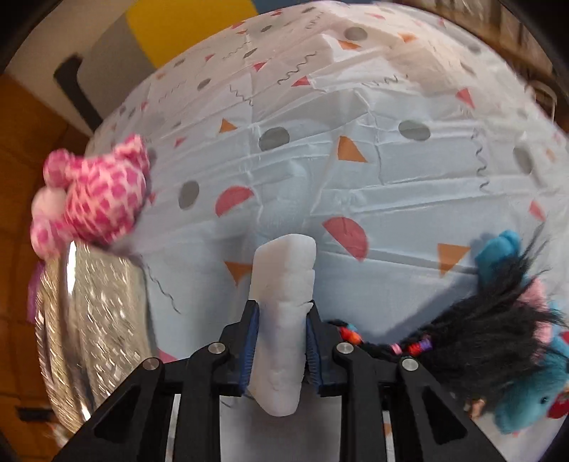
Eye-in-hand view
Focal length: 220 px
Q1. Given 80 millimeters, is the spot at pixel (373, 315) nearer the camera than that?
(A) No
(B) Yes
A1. (A) No

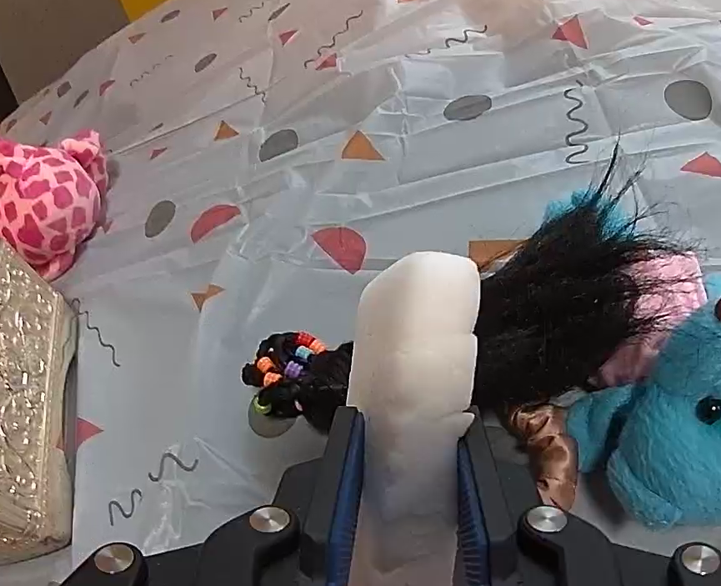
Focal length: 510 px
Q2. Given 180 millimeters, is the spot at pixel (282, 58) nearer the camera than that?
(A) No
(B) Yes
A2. (A) No

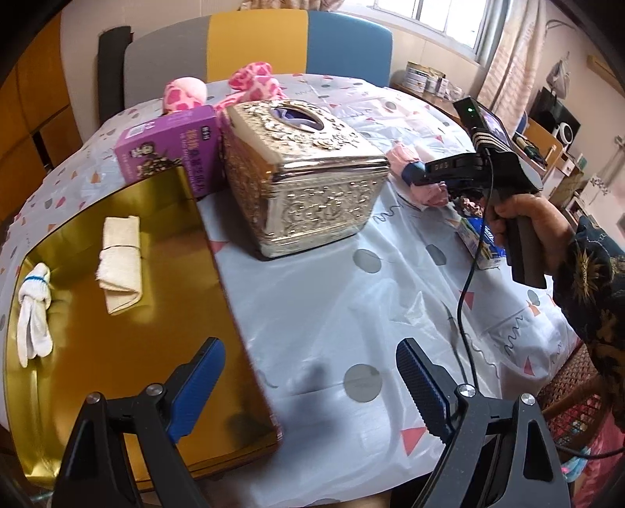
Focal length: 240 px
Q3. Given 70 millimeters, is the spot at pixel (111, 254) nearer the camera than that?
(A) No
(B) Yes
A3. (A) No

